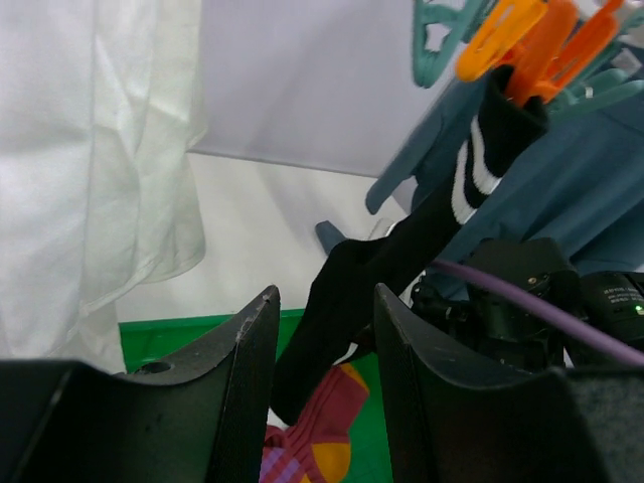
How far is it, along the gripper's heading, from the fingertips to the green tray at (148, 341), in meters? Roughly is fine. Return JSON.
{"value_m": 0.10}
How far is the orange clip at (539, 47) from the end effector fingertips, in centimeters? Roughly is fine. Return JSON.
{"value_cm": 15}
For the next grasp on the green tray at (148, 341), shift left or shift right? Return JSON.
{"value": "left"}
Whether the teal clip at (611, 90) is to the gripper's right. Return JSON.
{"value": true}
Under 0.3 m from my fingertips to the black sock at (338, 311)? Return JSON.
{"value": true}
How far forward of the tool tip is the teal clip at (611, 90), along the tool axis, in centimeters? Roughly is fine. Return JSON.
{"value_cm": 11}
